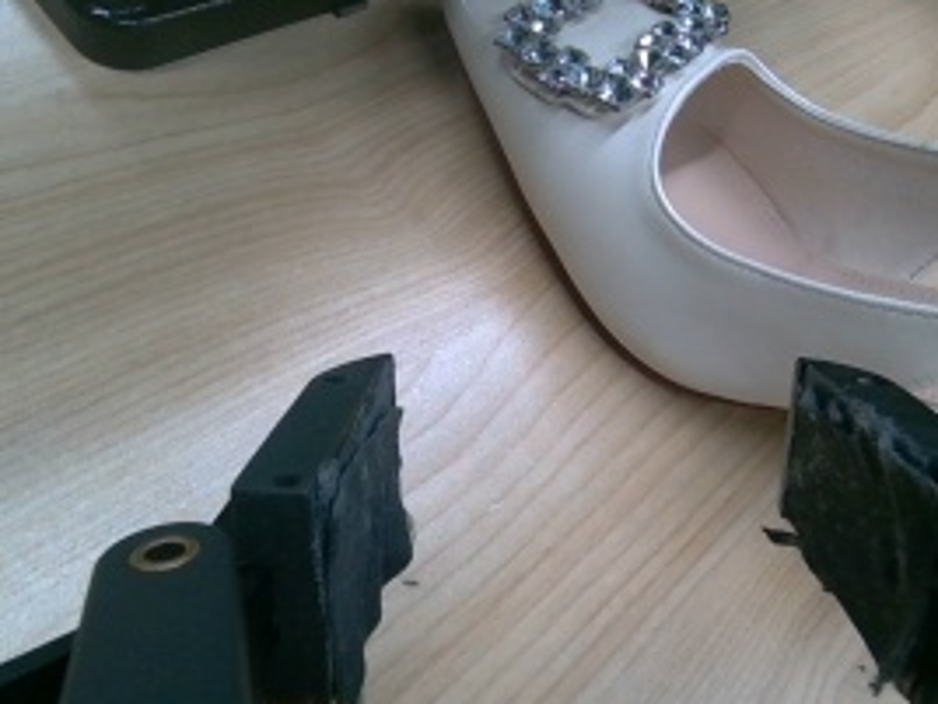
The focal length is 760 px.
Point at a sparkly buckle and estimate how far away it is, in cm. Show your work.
Pixel: (596, 89)
Edges: (502, 49), (705, 49)
Size in the image = 705 - 502 = 203 px
Actual size ~ 4.8 cm
Distance = focal length * actual size / size in the image = 760 * 4.8 / 203 = 18.0 cm
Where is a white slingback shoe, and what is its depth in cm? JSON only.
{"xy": [747, 218], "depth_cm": 22.3}
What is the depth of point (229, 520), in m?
0.07
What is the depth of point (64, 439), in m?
0.14
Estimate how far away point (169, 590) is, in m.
0.06
